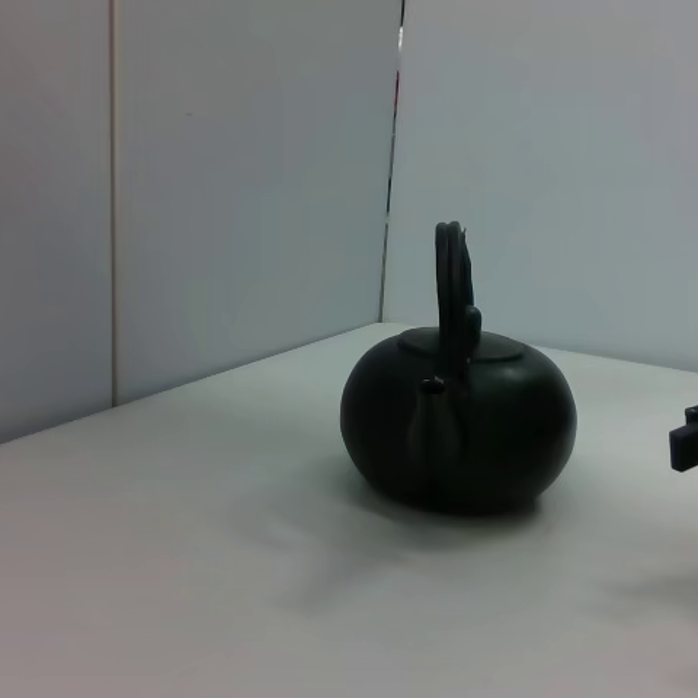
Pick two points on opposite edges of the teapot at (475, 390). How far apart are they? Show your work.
Physical size: about 11.8 cm
Edge pixels: (387, 339), (572, 448)
Size in pixels = sqrt((572 - 387)^2 + (448 - 339)^2) = 215 px
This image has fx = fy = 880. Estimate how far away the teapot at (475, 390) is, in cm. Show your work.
Distance from the camera = focal length * physical size / size in pixels = 880 * 11.8 / 215 = 48.3 cm
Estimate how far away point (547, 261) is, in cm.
87.6
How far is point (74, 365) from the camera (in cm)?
60.3
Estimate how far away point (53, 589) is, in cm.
39.1
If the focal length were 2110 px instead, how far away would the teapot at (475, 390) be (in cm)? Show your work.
Distance from the camera = focal length * physical size / size in pixels = 2110 * 11.8 / 215 = 115.8 cm
